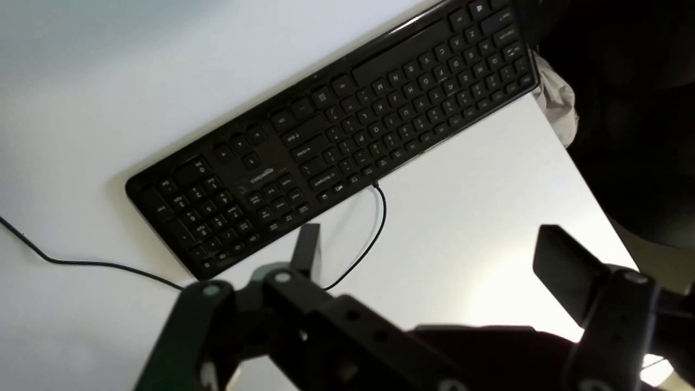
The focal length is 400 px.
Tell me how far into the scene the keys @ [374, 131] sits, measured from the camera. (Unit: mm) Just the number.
432
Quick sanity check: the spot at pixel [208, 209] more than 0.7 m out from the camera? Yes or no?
no
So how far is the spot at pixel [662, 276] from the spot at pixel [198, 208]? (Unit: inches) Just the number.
38
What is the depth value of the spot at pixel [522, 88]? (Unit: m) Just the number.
0.46
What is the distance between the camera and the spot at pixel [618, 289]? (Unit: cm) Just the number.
11
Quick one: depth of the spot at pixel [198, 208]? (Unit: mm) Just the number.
416
